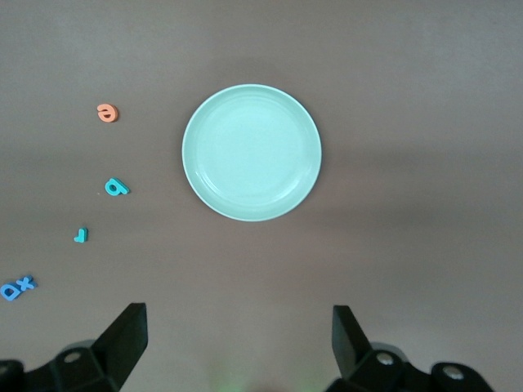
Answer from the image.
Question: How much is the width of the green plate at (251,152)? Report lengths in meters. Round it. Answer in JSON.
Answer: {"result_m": 0.20}

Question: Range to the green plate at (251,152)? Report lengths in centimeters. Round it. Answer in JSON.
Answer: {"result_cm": 47}

